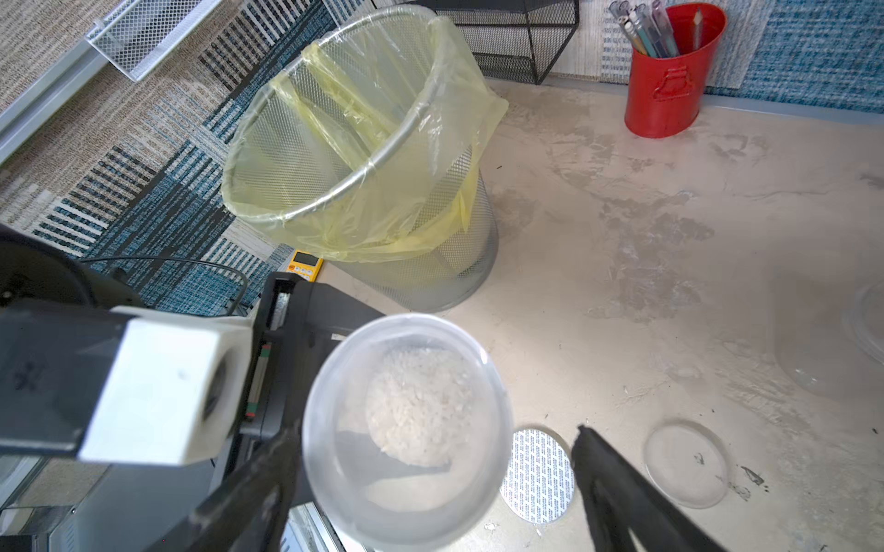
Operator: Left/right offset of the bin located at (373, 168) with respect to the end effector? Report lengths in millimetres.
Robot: 49 millimetres to the left
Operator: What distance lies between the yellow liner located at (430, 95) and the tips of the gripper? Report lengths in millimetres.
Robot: about 225 millimetres
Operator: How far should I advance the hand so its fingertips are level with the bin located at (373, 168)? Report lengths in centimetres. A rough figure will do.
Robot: about 18 centimetres
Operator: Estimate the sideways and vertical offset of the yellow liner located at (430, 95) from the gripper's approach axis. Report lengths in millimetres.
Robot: 7 millimetres to the left and 95 millimetres up
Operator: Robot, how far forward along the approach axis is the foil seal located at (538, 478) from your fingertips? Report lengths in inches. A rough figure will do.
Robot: about 6 inches
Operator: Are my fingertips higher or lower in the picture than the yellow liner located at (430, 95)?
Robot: lower
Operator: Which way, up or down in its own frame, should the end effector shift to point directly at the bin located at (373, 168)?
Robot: up
